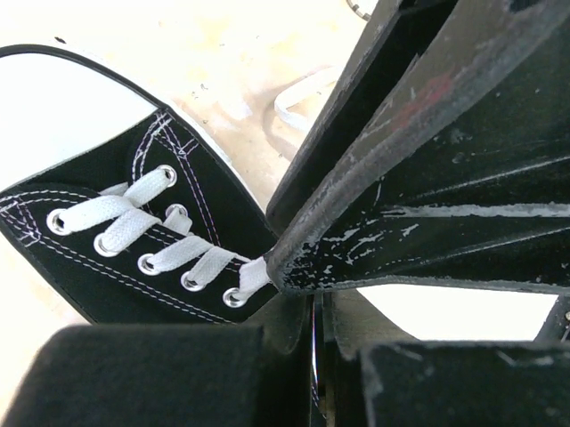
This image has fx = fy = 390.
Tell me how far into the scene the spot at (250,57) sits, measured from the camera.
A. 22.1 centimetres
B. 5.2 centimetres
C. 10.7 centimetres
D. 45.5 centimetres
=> A
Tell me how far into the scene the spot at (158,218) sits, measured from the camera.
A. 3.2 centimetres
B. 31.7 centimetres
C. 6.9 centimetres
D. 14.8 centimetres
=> D
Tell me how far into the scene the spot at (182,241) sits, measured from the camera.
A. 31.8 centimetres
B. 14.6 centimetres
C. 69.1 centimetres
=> B
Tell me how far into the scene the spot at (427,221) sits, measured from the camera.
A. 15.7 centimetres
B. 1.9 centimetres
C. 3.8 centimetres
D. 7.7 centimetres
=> D
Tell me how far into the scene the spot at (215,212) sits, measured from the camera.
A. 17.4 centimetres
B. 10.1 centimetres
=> A
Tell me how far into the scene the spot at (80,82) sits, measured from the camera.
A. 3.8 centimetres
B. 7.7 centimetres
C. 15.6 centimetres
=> C
